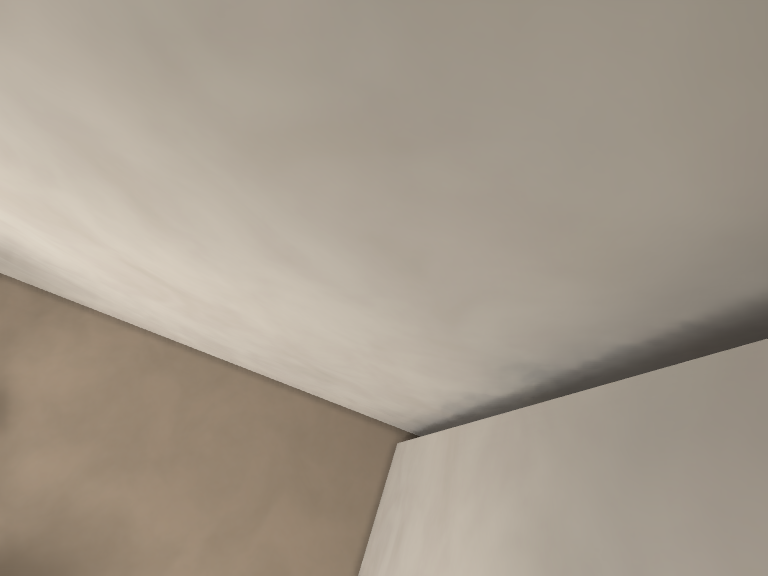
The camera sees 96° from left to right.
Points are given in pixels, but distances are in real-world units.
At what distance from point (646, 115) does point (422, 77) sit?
0.593 ft

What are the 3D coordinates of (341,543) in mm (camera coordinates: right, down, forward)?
(-214, 1289, 1742)

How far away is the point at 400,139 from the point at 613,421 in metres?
0.45

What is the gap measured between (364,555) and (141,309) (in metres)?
1.61

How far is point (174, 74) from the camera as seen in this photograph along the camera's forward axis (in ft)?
1.27

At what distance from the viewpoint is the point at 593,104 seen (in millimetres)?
275

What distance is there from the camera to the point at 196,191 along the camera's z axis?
1.901ft

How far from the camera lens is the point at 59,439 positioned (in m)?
1.77

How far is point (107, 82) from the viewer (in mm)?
434

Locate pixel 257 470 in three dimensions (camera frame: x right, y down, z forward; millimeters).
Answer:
(-671, 968, 1831)

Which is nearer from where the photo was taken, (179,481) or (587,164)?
(587,164)

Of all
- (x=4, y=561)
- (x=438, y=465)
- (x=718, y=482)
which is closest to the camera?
(x=718, y=482)

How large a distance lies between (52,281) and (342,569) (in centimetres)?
204.7

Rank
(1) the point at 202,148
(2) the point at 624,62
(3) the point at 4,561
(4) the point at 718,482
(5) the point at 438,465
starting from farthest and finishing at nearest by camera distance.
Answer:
(3) the point at 4,561, (5) the point at 438,465, (1) the point at 202,148, (4) the point at 718,482, (2) the point at 624,62

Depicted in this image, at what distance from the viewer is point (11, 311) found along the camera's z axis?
2009mm

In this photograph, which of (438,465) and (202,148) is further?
(438,465)

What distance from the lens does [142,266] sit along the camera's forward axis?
1033 millimetres

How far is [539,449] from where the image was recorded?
59.7 centimetres

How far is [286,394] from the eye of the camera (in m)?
2.02

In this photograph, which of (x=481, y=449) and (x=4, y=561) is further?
(x=4, y=561)

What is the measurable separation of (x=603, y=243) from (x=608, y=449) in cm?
27.0

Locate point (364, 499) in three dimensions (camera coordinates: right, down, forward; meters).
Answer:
(-0.104, 1.128, 1.842)

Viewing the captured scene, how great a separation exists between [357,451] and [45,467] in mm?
1544
